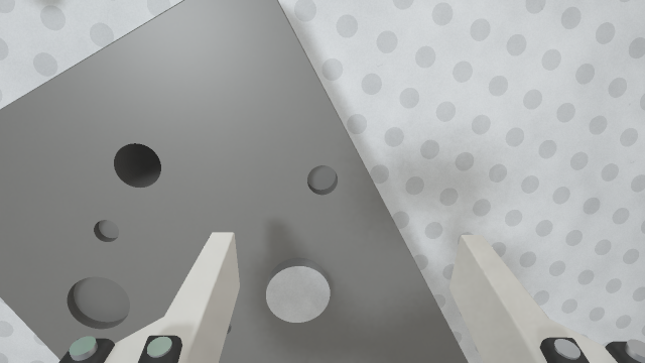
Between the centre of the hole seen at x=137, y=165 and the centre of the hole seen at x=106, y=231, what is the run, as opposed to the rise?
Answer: 32 millimetres
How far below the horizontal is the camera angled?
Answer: 74°
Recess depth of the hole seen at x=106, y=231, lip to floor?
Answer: 4 millimetres
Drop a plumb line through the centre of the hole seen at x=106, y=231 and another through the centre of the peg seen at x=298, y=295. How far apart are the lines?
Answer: 85 millimetres
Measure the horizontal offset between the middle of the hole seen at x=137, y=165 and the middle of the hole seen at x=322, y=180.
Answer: 75 millimetres
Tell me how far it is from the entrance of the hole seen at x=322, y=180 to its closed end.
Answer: 8 millimetres
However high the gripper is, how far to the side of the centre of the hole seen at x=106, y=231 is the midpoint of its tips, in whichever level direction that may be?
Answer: 96 millimetres
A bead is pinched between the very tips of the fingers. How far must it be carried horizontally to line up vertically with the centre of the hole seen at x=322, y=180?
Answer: 17 millimetres
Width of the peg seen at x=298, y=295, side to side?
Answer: 28 millimetres
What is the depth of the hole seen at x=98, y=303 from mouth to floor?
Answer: 5 millimetres
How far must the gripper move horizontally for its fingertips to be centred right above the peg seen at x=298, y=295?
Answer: 37 millimetres
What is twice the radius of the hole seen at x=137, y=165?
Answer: 18 millimetres
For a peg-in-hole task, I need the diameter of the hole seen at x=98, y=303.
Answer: 26 millimetres
